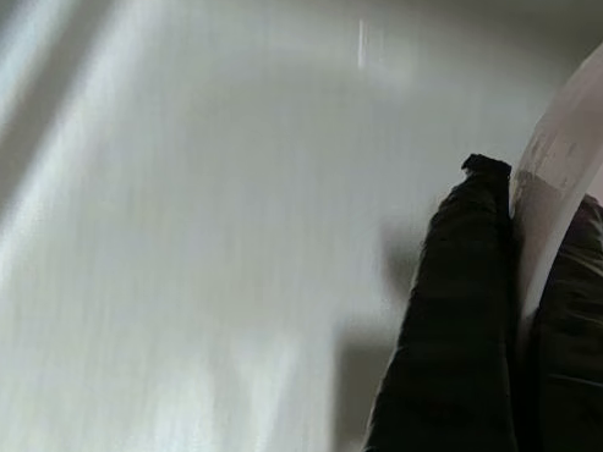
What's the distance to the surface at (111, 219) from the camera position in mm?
383 mm

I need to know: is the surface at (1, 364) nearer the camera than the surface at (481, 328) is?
no

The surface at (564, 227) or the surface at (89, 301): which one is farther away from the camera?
the surface at (89, 301)

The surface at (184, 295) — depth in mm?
368 mm

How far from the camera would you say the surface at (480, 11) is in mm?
373 mm

